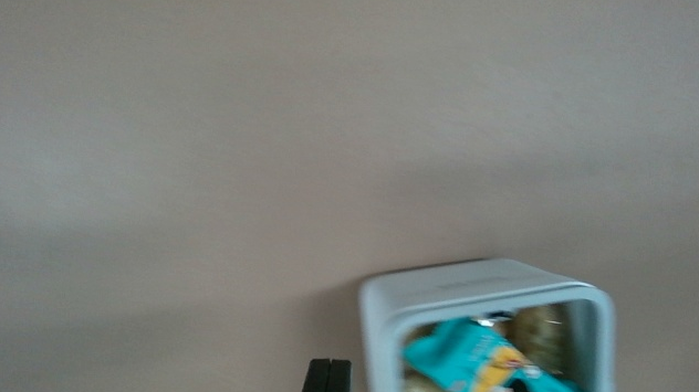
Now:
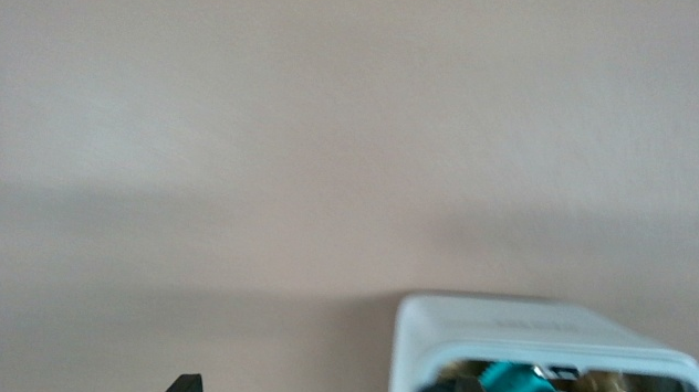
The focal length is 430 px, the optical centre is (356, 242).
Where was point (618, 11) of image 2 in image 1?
[491, 0]
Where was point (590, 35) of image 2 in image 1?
[472, 25]
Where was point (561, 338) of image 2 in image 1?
[492, 289]
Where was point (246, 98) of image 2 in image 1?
[181, 135]
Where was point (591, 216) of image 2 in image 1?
[504, 179]
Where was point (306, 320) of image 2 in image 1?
[280, 321]
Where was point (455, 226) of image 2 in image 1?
[392, 211]
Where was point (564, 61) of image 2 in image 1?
[455, 50]
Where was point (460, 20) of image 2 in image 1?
[359, 30]
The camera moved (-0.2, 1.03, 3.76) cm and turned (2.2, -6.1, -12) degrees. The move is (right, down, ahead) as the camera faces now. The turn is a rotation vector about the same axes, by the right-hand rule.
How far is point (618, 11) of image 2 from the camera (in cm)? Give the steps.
Same point in image 1: (491, 0)
Lens distortion: small
Without the rotation = (491, 0) rotated by (-2.2, 6.1, 12) degrees = (588, 49)
Disparity in y = 49 - 11 = 38 px
Pixels from centre = 49 - 242 = -193 px
Depth = (focal length · move down - pixels from centre · move ahead) / disparity = (430 · 1.03 - (-193) · 3.76) / 38 = (442.9 - (-725.68)) / 38 = 1168.58 / 38 = 30.8 cm
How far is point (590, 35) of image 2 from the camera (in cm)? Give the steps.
Same point in image 1: (472, 25)
Lens distortion: small
Without the rotation = (472, 25) rotated by (-2.2, 6.1, 12) degrees = (563, 71)
Disparity in y = 71 - 35 = 36 px
Pixels from centre = 71 - 242 = -171 px
Depth = (focal length · move down - pixels from centre · move ahead) / disparity = (430 · 1.03 - (-171) · 3.76) / 36 = (442.9 - (-642.96)) / 36 = 1085.86 / 36 = 30.2 cm
